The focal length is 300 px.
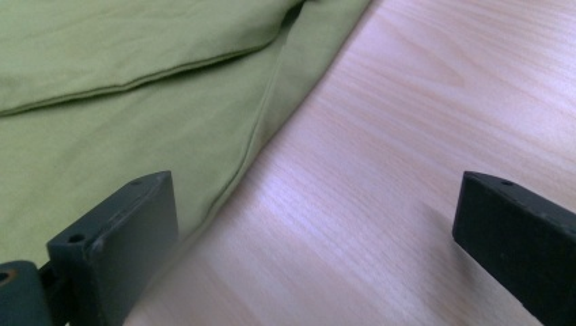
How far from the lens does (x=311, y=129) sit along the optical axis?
12.9 centimetres

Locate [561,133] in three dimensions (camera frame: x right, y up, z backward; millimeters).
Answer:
(113, 12, -121)

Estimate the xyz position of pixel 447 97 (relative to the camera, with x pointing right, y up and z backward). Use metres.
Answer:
(0.073, 0.030, -0.134)

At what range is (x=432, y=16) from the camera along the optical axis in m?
0.164

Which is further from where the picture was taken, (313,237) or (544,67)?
(544,67)

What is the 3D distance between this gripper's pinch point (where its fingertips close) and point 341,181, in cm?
1.3

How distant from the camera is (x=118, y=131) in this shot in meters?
0.130

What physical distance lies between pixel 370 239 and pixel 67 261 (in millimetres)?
86

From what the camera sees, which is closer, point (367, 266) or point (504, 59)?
point (367, 266)

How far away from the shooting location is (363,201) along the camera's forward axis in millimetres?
111

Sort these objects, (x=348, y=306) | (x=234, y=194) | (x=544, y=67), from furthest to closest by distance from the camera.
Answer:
(x=544, y=67) → (x=234, y=194) → (x=348, y=306)

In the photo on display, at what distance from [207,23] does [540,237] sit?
0.533 ft

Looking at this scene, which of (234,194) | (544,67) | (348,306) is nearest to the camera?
(348,306)

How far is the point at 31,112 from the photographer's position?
138 mm

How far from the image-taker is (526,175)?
112mm

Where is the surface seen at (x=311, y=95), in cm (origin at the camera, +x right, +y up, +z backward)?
(1.1, 3.1, -13.8)

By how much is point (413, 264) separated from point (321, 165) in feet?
0.159

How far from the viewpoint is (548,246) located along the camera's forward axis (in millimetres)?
60

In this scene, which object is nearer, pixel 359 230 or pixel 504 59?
pixel 359 230

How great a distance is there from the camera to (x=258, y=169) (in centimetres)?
12.0

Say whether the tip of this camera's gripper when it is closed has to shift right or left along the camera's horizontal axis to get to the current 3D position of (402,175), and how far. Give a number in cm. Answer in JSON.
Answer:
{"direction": "right", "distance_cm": 3.6}

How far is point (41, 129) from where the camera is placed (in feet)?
0.436

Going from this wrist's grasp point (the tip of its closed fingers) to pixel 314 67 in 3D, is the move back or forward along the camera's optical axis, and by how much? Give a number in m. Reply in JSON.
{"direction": "forward", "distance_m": 0.029}

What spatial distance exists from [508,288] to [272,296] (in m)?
0.065

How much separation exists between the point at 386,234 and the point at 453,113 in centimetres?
6.5

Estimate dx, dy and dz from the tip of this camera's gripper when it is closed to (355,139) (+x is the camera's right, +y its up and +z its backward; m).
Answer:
(0.020, 0.016, -0.013)

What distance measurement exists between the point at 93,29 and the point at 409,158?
185 millimetres
